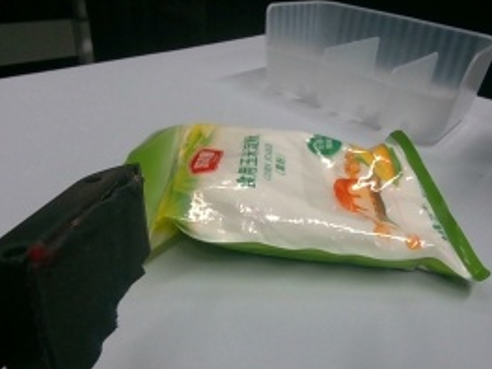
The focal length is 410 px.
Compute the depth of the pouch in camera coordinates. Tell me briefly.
Its depth is about 245 millimeters.

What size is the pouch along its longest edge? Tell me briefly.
close to 177 millimeters

